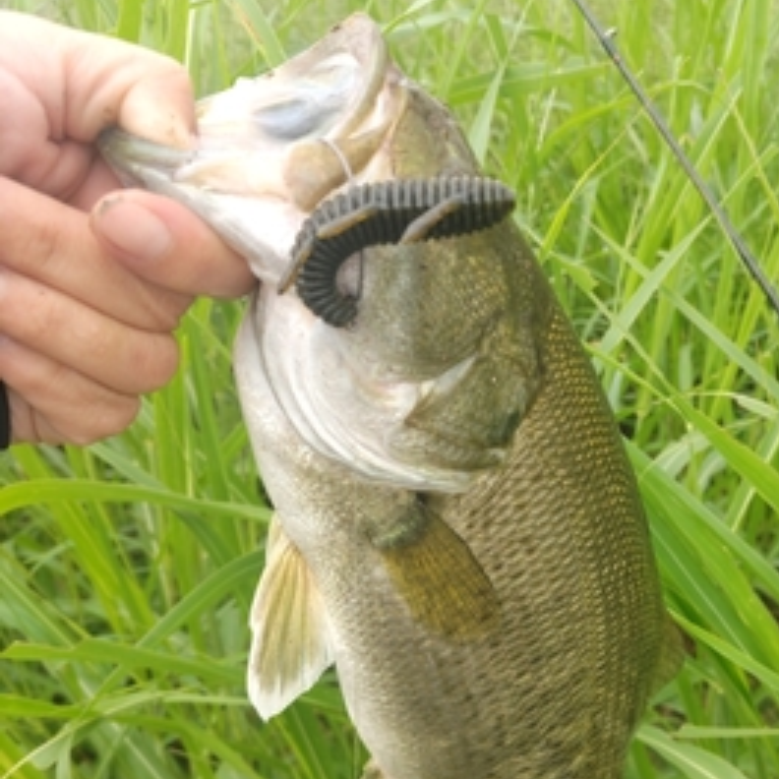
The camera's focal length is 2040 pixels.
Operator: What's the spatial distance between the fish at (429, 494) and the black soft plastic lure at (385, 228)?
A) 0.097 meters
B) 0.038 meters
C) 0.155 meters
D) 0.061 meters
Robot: C)
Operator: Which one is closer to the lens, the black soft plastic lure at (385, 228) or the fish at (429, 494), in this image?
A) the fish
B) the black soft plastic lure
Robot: B)
